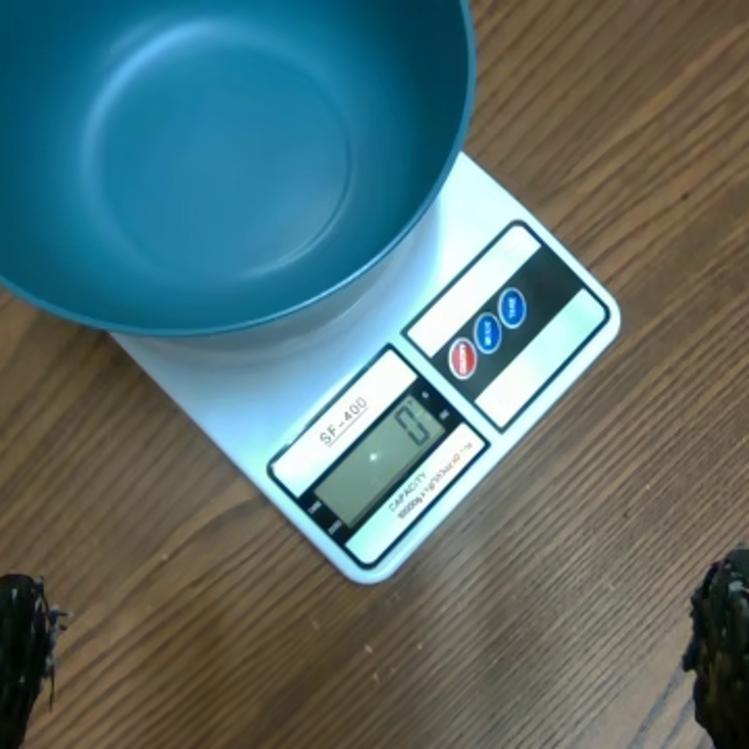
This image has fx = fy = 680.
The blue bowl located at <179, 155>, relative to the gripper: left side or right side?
Left, judging by the image.
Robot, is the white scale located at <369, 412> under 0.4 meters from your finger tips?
Yes.
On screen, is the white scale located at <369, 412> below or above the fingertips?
In the frame, the white scale located at <369, 412> is above the fingertips.
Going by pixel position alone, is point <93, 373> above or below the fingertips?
In the picture, point <93, 373> is above the fingertips.
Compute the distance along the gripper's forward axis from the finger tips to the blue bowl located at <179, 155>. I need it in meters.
That'd be 0.196 meters.
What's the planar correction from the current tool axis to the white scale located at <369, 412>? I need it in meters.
Go 0.004 meters to the left and 0.053 meters down.
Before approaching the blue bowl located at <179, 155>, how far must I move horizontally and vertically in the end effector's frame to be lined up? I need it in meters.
In the tool frame, pointing the fingers straight at the blue bowl located at <179, 155> calls for a shift of 0.076 meters to the left and 0.035 meters up.
